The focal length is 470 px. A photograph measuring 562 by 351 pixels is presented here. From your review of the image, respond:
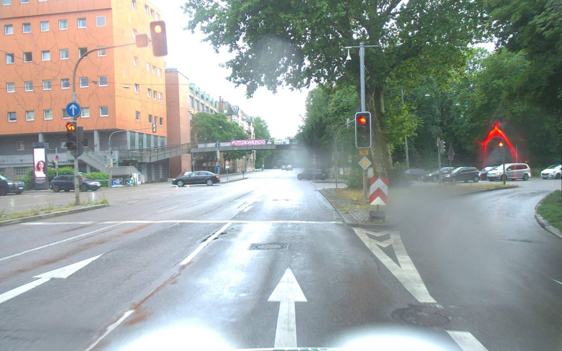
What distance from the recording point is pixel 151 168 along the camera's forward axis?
75646 millimetres

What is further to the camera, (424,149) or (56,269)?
(424,149)

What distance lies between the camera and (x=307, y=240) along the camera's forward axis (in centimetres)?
1012

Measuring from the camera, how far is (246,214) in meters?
16.1

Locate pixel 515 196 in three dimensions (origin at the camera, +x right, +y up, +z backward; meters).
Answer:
(12.63, -1.23, -25.98)

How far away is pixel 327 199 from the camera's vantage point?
23.4 m

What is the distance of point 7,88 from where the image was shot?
221 ft

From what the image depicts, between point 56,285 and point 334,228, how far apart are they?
754cm

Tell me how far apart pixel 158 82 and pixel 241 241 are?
241 ft

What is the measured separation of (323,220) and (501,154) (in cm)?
6194

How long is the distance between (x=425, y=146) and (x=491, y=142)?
8.64 meters

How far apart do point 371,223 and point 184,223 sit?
5.15 meters

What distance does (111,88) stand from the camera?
213ft

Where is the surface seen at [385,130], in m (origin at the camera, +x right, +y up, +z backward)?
(6.70, 2.72, -31.75)

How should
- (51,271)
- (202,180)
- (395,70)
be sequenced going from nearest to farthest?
(51,271) → (395,70) → (202,180)

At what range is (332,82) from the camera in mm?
35075

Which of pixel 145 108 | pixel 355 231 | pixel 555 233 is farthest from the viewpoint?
pixel 145 108

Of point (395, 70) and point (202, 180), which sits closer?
point (395, 70)

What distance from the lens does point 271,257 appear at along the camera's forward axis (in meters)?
8.24

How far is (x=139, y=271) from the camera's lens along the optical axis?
725cm

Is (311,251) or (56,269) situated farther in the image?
(311,251)

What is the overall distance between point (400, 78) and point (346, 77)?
190 inches

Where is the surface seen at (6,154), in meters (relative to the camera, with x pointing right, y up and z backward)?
(-41.93, 2.61, -70.98)
